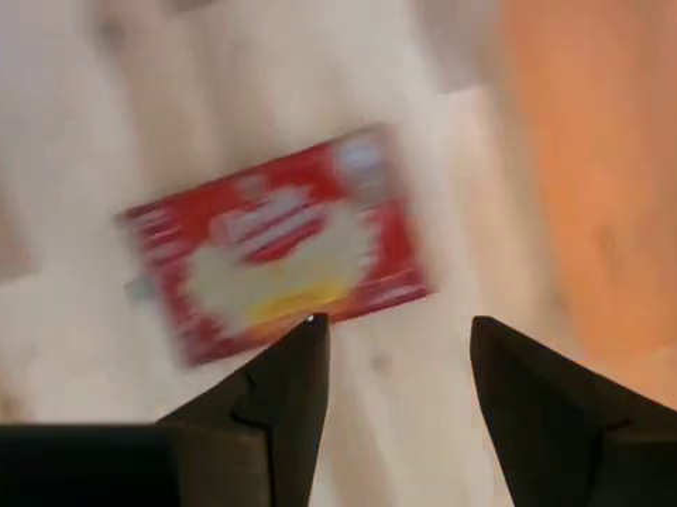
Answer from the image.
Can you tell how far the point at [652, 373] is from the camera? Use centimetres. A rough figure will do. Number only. 28
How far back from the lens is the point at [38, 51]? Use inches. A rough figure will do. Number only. 11
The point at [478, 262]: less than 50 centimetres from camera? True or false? true
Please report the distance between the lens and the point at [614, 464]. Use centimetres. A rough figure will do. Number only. 5
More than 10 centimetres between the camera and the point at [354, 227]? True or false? true
